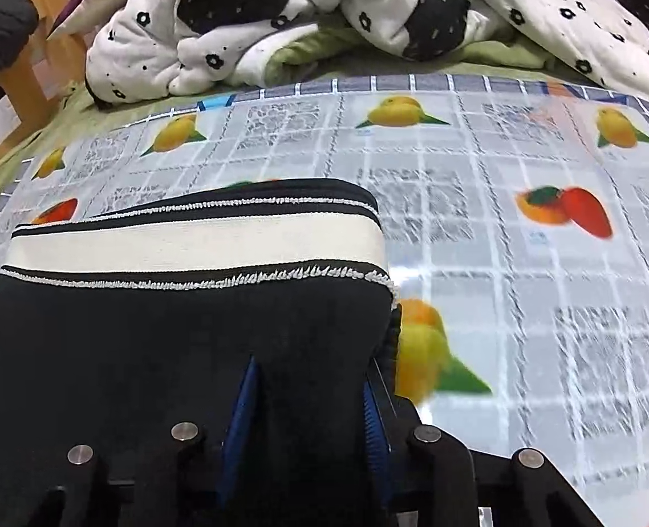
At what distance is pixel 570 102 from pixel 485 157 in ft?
0.555

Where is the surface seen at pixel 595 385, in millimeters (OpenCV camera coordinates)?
(144, 62, 136)

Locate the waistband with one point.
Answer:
(197, 245)

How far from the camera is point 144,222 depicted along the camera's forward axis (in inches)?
6.41

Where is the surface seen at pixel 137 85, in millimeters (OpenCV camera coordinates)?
(-299, -294, 460)

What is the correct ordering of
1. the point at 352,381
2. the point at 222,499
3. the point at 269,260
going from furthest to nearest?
the point at 269,260 → the point at 352,381 → the point at 222,499

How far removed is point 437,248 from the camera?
0.680 ft

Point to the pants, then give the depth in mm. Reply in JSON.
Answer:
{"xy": [163, 345], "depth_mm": 127}

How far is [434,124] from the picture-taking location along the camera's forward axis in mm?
294

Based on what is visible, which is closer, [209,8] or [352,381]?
[352,381]

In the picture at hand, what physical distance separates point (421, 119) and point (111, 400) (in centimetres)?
32.0

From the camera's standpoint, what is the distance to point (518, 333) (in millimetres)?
165

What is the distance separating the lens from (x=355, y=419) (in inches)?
4.12

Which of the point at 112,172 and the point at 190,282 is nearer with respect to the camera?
the point at 190,282

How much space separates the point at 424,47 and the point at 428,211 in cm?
26.9

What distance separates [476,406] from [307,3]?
17.97 inches

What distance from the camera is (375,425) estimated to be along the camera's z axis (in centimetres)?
8.3

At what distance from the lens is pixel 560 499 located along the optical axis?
0.160 ft

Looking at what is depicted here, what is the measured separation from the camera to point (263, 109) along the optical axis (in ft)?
1.174
